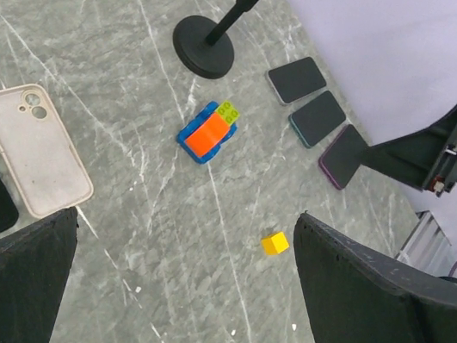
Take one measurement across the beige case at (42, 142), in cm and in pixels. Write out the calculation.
Real size ≈ 7.5 cm
Opposite edges: (5, 162), (66, 131)
Size in pixels = √((66 − 5)² + (162 − 131)²) = 68 px
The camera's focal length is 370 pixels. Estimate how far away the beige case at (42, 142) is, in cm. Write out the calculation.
Distance = focal length × real size ÷ size in pixels = 370 × 7.5 ÷ 68 = 40.8 cm
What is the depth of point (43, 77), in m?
0.453
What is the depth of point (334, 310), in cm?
10.4
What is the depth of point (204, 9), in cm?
63.5
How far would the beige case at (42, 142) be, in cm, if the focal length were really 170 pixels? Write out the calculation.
Distance = focal length × real size ÷ size in pixels = 170 × 7.5 ÷ 68 = 18.8 cm
